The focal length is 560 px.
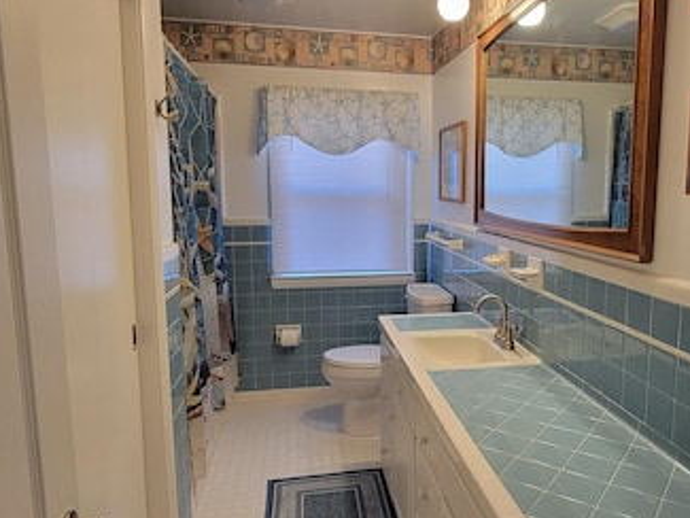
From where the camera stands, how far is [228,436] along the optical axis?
3224 millimetres

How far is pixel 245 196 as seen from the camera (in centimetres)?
360

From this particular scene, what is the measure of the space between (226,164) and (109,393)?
2269 millimetres

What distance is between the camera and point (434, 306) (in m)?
3.17

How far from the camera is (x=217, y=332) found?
310cm

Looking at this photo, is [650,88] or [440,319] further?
[440,319]

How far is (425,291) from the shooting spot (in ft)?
11.0

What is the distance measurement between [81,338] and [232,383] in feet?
8.11

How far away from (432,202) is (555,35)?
1.86 m

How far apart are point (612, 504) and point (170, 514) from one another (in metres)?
1.37

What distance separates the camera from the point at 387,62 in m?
3.49

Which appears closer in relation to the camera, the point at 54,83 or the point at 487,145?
the point at 54,83

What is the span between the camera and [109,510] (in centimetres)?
147

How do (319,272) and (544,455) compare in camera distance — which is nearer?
(544,455)

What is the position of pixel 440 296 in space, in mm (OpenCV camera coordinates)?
(580, 219, 3230)

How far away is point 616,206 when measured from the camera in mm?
1466

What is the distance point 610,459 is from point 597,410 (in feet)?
0.91

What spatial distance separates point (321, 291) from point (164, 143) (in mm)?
1936

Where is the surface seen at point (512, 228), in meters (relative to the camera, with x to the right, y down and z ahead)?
(0.70, -0.13, 2.21)

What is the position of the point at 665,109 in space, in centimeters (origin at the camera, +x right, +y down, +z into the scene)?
(80, -38, 127)

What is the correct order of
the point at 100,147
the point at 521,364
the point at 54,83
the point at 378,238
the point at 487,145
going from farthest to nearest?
1. the point at 378,238
2. the point at 487,145
3. the point at 521,364
4. the point at 100,147
5. the point at 54,83

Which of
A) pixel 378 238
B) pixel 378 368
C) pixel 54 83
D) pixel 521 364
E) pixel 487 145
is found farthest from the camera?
pixel 378 238

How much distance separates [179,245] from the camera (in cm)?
212
